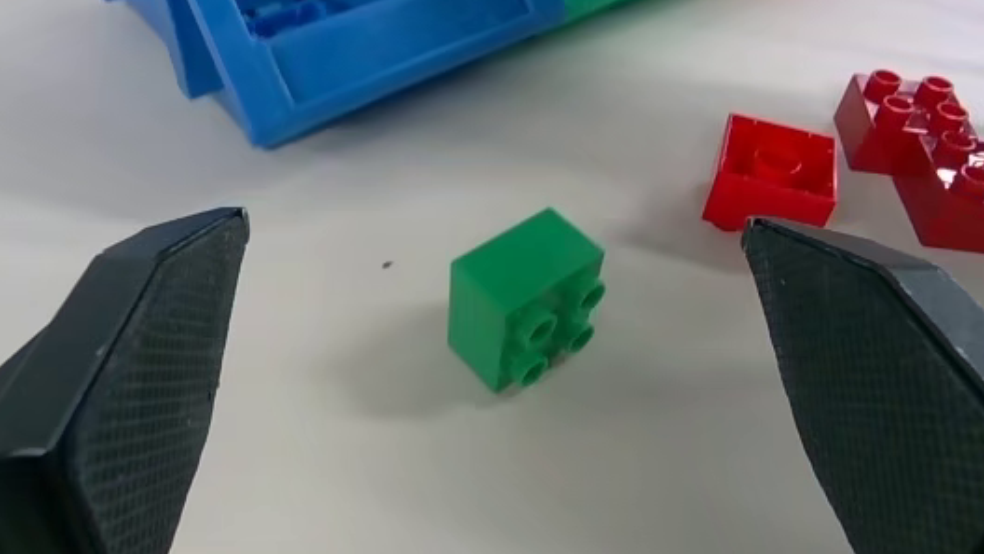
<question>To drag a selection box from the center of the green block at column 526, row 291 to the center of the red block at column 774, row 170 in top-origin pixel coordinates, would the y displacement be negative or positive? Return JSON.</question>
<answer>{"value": "negative"}</answer>
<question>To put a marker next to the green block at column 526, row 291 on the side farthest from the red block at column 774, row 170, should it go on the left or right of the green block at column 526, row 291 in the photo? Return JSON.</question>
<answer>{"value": "left"}</answer>
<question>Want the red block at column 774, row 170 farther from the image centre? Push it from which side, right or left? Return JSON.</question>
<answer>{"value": "left"}</answer>
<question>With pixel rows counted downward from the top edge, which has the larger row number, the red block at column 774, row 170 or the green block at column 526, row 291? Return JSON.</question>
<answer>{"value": "the green block"}</answer>
